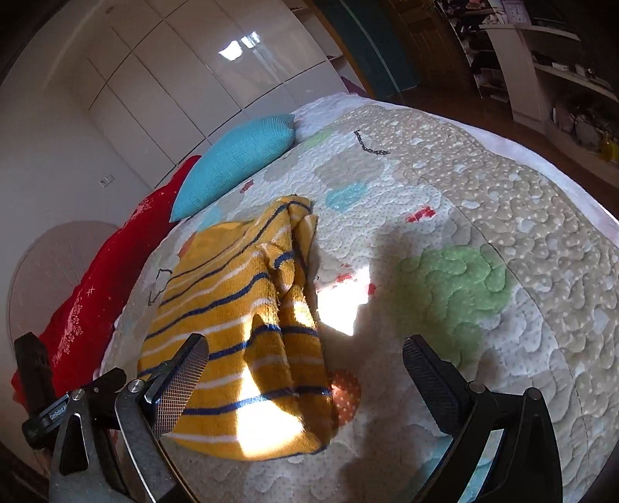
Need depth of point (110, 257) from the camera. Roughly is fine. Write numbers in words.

sixty-one centimetres

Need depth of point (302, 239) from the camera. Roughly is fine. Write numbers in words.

twenty-four centimetres

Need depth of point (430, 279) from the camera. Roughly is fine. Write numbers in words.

fifteen centimetres

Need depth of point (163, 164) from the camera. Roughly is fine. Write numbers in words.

one hundred ninety-three centimetres

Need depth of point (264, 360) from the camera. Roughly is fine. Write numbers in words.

thirteen centimetres

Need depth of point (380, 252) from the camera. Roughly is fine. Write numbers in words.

nineteen centimetres

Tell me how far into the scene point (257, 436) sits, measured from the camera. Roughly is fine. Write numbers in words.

eleven centimetres

